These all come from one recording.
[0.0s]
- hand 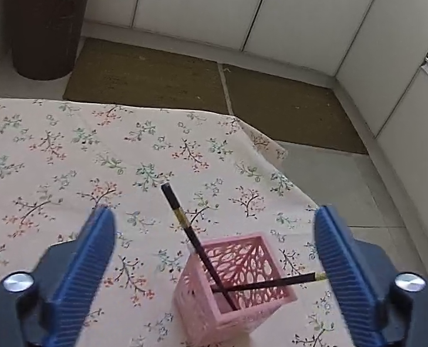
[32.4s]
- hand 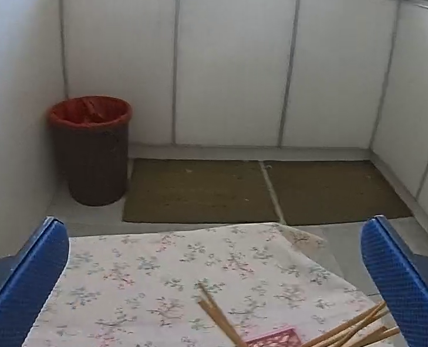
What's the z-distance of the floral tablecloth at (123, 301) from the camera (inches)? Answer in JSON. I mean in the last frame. {"estimate_in": 21.3}
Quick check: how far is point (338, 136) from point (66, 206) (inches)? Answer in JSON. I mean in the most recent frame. {"estimate_in": 41.6}
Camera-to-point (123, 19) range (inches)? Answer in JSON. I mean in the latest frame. {"estimate_in": 43.2}
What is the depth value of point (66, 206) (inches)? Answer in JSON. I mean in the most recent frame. {"estimate_in": 44.7}
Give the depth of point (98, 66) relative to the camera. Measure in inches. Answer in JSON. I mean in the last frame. {"estimate_in": 46.5}
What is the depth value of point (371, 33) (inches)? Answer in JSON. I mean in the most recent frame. {"estimate_in": 45.9}
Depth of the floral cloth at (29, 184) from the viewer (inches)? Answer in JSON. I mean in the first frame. {"estimate_in": 16.3}
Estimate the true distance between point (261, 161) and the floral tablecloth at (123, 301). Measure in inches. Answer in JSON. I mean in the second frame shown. {"estimate_in": 39.9}
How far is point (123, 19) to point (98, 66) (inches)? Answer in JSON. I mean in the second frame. {"estimate_in": 7.6}
